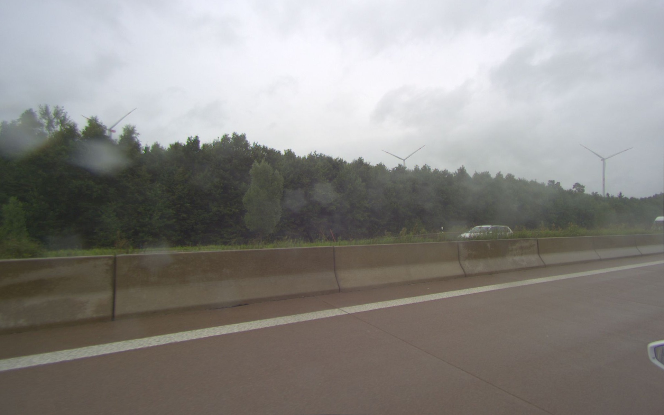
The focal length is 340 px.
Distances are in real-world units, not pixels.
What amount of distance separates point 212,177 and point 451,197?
53.2 meters

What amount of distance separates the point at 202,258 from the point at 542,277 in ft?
24.8

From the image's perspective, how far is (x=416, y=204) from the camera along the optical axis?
7176cm

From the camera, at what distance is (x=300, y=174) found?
5775 centimetres

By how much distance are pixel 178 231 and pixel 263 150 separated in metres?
18.7

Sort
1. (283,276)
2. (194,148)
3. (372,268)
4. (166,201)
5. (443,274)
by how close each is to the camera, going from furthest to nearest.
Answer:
(194,148)
(166,201)
(443,274)
(372,268)
(283,276)

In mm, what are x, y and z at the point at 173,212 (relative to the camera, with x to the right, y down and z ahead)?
(-22980, 369, 48638)

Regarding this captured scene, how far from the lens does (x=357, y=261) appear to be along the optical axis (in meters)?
6.73

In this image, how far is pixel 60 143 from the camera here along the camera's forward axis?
44720 mm

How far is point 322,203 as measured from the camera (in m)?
57.8

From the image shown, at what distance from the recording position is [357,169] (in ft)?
229

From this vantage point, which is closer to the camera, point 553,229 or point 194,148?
point 553,229

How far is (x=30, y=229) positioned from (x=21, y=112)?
22.9 meters

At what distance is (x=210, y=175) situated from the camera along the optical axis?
171 ft

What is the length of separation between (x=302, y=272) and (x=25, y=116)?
65.2 meters

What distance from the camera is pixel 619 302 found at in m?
5.78

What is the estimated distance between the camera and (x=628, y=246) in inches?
524

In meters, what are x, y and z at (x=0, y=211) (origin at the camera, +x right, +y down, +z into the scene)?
(-37.93, 0.19, 38.70)

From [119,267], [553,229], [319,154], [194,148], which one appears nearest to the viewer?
[119,267]

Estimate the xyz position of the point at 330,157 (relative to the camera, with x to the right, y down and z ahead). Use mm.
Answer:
(-922, -10508, 70842)

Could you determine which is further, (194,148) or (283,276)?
(194,148)

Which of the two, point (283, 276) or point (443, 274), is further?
point (443, 274)

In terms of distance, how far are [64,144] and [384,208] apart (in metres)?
50.7
